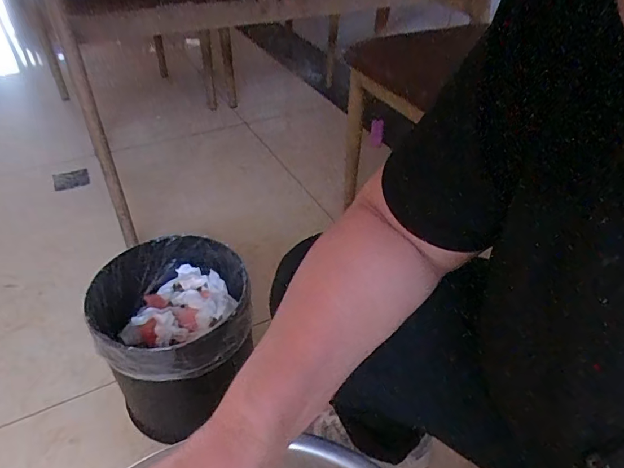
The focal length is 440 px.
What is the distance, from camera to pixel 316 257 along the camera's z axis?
344mm

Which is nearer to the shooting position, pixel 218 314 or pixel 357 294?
pixel 357 294

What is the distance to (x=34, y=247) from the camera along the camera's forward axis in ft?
3.530

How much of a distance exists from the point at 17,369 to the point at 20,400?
65 mm

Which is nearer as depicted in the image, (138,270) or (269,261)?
(138,270)

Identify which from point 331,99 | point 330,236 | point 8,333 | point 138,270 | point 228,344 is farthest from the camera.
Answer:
point 331,99

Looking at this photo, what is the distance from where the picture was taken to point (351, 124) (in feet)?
3.261

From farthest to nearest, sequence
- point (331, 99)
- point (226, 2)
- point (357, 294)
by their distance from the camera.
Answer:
point (331, 99), point (226, 2), point (357, 294)

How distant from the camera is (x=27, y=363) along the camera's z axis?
82.3 cm

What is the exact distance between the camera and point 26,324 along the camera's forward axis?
88.9 cm

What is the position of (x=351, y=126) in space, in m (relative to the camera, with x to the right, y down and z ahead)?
(0.089, -0.241, 0.992)

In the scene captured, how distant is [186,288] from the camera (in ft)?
2.366

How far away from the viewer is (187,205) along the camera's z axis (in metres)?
1.294

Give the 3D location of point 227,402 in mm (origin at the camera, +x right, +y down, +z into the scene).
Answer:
(-48, 97, 255)

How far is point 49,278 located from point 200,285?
19.51 inches

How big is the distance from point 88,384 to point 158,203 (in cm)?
56.8

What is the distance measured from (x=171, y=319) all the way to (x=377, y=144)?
645 mm

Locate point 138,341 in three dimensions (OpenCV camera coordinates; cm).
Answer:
(-25.7, 16.0, 65.8)

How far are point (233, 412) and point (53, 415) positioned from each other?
676 millimetres

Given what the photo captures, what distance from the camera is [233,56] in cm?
143.1

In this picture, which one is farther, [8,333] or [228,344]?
[8,333]

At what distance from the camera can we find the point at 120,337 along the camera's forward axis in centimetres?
64.8

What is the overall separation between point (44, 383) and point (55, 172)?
766 millimetres
